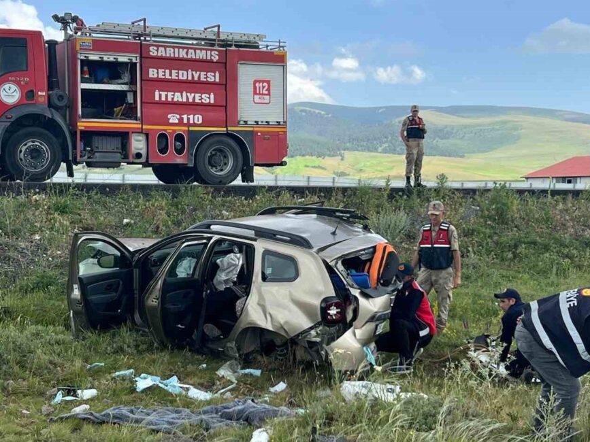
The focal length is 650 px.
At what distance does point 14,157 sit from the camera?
38.0ft

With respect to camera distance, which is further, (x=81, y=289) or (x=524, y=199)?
(x=524, y=199)

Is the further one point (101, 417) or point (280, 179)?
point (280, 179)

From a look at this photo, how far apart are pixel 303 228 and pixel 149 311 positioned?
70.7 inches

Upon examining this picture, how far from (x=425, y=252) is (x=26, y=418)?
4681 millimetres

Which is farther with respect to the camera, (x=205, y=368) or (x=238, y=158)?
(x=238, y=158)

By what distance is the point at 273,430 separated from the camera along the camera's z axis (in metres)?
4.30

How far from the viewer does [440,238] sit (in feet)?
25.0

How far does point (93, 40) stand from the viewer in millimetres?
11928

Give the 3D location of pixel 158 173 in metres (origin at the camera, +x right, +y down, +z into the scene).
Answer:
(-2.96, -1.04, 14.15)

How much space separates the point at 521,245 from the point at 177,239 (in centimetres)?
761

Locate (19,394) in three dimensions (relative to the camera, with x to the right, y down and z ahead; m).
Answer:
(-2.29, 1.44, 5.42)

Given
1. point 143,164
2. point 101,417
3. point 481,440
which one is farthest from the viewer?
point 143,164

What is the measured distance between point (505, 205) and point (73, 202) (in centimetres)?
823

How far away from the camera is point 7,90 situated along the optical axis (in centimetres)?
1144

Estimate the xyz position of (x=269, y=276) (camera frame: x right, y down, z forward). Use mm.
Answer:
(-221, 487, 5735)

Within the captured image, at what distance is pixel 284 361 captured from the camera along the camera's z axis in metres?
6.11

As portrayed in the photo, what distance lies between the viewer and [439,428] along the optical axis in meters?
3.91

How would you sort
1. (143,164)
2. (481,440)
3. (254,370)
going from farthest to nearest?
(143,164), (254,370), (481,440)

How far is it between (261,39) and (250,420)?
10.4 meters

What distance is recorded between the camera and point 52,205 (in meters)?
10.8

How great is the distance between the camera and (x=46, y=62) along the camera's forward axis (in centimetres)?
1195

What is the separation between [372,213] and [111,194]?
189 inches
